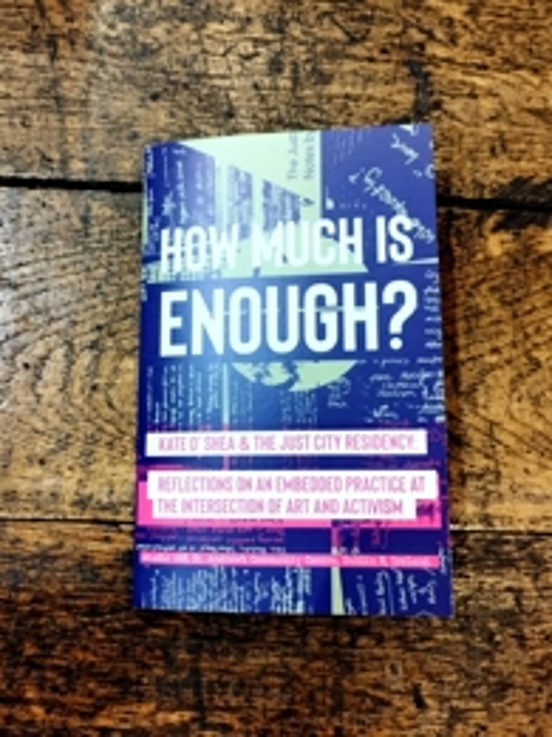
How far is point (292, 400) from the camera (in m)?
0.283
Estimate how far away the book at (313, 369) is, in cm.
29.1
